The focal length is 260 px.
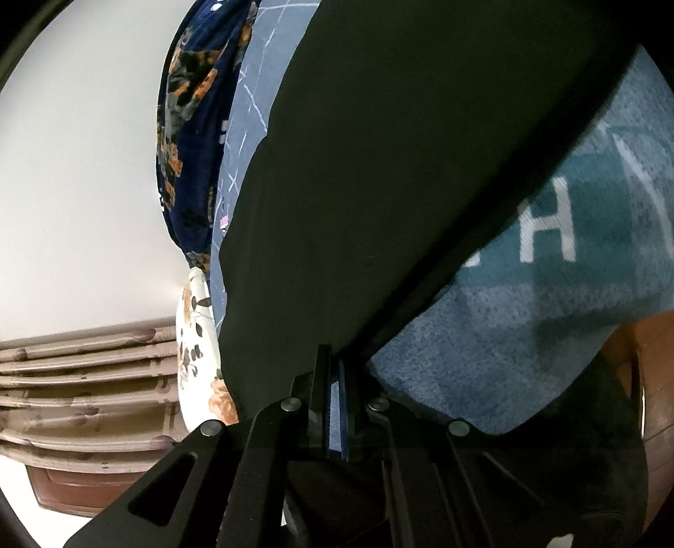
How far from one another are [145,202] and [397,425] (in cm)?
85.5

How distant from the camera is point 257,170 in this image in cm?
19.0

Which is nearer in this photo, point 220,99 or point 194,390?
point 220,99

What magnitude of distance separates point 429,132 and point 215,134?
468 millimetres

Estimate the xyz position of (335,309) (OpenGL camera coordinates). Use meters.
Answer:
(0.000, -0.010, -0.120)

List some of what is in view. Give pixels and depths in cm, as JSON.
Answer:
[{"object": "black pants", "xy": [400, 169], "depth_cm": 7.8}]

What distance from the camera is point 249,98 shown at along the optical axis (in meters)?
0.246

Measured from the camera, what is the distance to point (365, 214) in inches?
3.80

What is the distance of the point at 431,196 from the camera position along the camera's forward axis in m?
0.069

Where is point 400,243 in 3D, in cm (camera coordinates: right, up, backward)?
(2.1, 1.4, -8.2)

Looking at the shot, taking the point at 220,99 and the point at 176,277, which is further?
the point at 176,277

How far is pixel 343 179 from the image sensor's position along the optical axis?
0.104 meters

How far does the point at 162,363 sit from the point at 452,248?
4.304 ft

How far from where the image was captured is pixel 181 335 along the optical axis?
2.959ft

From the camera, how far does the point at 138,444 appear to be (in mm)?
739

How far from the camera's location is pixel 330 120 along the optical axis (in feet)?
0.335

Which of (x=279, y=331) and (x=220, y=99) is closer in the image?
(x=279, y=331)

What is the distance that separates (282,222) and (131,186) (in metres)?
0.714
